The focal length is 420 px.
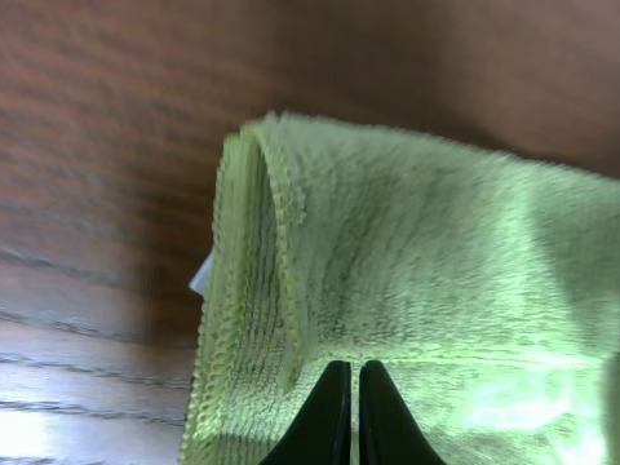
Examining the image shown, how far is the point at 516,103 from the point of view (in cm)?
13.8

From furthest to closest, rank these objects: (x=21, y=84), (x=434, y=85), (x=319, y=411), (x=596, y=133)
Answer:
(x=596, y=133) → (x=434, y=85) → (x=21, y=84) → (x=319, y=411)

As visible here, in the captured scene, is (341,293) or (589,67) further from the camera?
(589,67)

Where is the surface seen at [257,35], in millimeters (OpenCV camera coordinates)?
(-14, -52, 113)

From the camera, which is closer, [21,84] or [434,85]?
[21,84]

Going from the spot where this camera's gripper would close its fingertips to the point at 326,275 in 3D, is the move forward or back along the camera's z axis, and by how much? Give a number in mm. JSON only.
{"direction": "forward", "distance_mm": 23}

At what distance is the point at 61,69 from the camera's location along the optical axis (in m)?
0.10

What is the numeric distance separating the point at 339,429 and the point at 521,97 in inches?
5.00

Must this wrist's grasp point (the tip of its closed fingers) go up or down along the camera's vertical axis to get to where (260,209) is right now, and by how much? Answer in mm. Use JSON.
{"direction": "up", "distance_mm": 40}

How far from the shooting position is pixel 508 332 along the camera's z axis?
13.3cm

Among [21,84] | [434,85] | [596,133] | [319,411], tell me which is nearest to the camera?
[319,411]

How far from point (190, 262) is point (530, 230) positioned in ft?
0.35

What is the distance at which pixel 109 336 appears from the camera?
4.27 inches

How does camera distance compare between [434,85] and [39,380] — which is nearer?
[39,380]

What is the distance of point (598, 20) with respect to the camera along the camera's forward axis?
0.482 ft

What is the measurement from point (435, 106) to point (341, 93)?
3.2 centimetres

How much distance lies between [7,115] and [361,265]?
0.09 m

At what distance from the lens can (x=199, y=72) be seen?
10.9 centimetres

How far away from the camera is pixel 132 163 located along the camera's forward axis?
0.11m

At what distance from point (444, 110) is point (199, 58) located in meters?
0.07

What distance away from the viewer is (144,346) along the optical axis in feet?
0.36

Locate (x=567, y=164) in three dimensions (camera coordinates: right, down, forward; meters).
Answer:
(0.096, -0.025, 0.147)

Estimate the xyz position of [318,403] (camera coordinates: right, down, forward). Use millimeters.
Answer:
(2, 29, 72)

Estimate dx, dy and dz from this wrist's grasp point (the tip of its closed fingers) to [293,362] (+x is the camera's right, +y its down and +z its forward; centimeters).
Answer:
(-1.3, 0.3, 2.4)

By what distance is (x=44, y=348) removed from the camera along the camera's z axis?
10.5 cm

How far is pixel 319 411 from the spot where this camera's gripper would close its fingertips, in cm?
2.8
